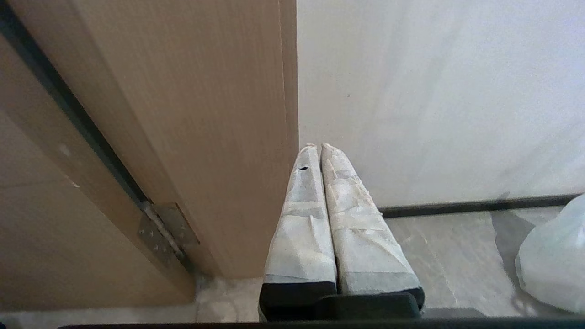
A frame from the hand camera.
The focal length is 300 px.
Quick one: depth of pixel (310, 132)?

60.7 cm

How far apart, point to point, are pixel (239, 299) and pixel (496, 271)?

66.2 cm

i need the depth for pixel (496, 271)

76.5 cm

I need the actual distance from pixel (126, 289) to pixel (155, 300), not the on-screen one.

8.2 cm

